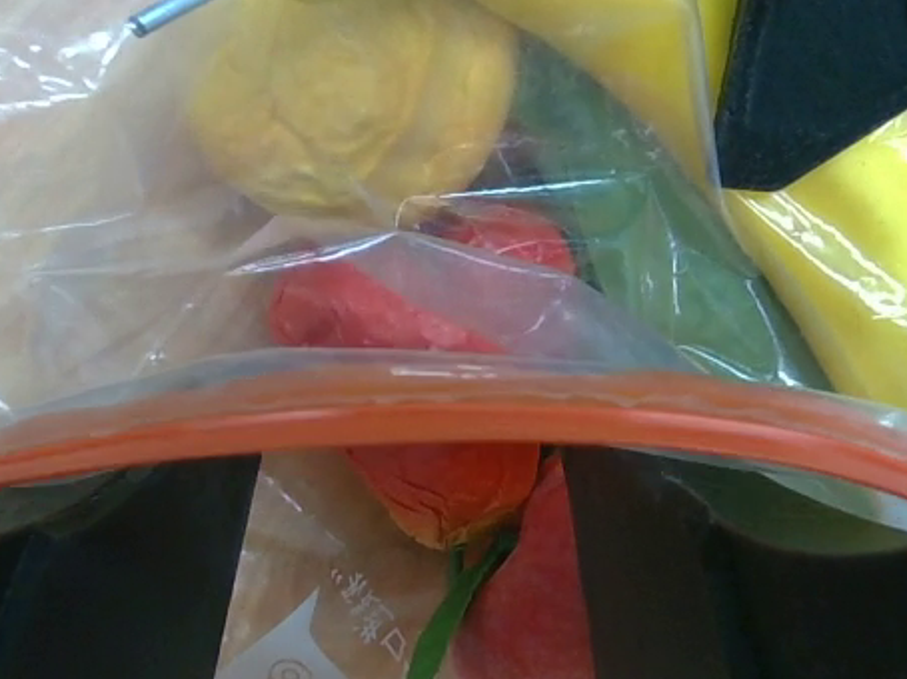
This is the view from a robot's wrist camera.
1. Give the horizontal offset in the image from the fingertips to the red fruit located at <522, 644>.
2.1 centimeters to the right
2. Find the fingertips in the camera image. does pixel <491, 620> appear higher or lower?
lower
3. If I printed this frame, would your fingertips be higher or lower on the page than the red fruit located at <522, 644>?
higher
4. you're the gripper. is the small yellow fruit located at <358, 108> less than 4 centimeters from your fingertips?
no
